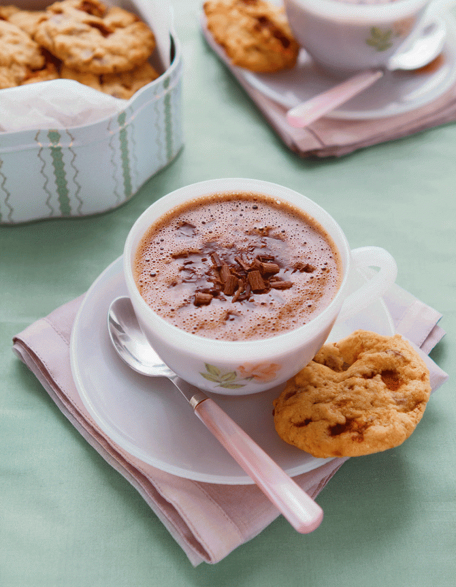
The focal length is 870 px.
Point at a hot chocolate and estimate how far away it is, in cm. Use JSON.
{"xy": [236, 267], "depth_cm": 38.7}
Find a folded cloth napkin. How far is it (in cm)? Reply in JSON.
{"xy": [178, 496], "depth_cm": 37.2}
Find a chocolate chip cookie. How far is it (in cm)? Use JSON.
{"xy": [354, 397], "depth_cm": 36.9}
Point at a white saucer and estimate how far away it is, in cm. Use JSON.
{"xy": [165, 409], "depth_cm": 39.0}
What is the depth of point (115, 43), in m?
0.520
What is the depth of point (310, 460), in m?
0.365
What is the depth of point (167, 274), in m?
0.389
